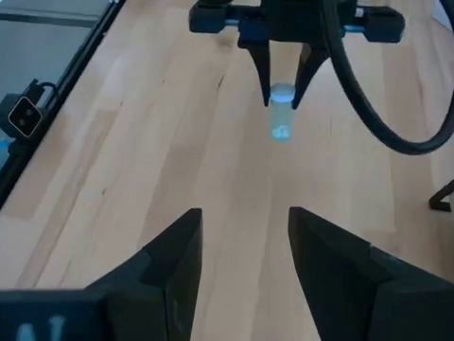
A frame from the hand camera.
Operator: How far must I push the gripper forward so the fingertips line up with the yellowish bottle?
Robot: 22.8 centimetres
Operator: in my own camera frame should I move up or down so I'm pointing straight at the yellowish bottle
Robot: Up
Operator: Must the jaws be moved left so they line up with the yellowish bottle? (Y/N)
Robot: N
